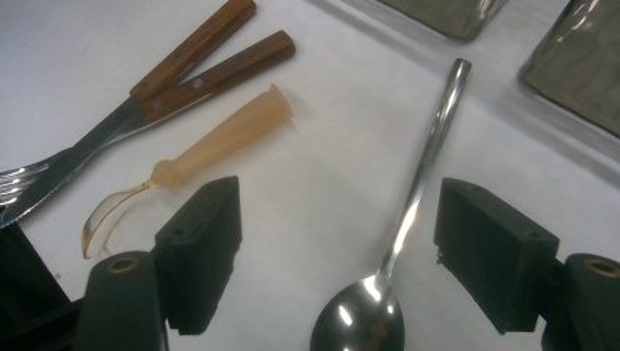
> Which of point (519, 148) and point (354, 59) is the camera farther from?
point (354, 59)
> Would point (401, 113) be farther from the viewpoint than point (209, 221)?
yes
> From this vantage point, how far off is the steel spoon at (420, 185) (centimeters)? Digits only.
16.0
> Please give distance of the steel spoon at (420, 185) from point (519, 148). (in centimeters) Digits only.
5.4
